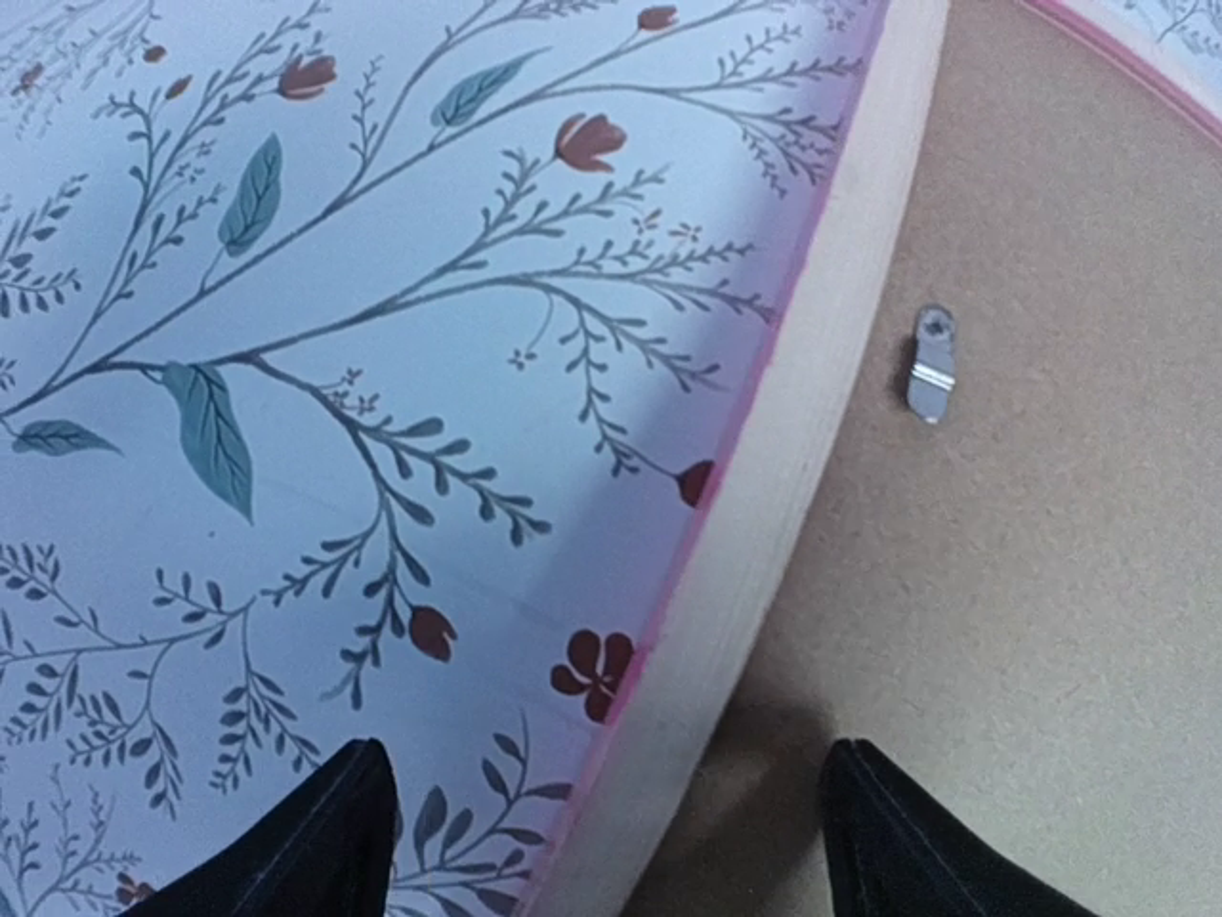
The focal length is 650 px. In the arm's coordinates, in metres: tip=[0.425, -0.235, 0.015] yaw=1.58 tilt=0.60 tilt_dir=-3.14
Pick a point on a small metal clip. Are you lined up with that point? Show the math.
Small metal clip: at (930, 381)
Spot straight below the gripper: (607, 762)
Offset right in the picture ≈ 0.061 m
Offset up in the picture ≈ 0.066 m
Picture right, in the arm's axes = (cos(yaw), sin(yaw)) = (cos(1.58), sin(1.58)) = (-0.009, 1.000)
Picture up, in the arm's axes = (-sin(yaw), cos(yaw)) = (-1.000, -0.009)
Move = offset right * picture right + offset up * picture up = 0.061 * (-0.009, 1.000) + 0.066 * (-1.000, -0.009) = (-0.067, 0.060) m
Target = tip + move = (0.425, -0.235) + (-0.067, 0.060) = (0.358, -0.175) m
Distance to move = sqrt((-0.067)^2 + 0.060^2) = 0.090 m
Lined up (within 0.02 m)? 0.090 >= 0.02, so no
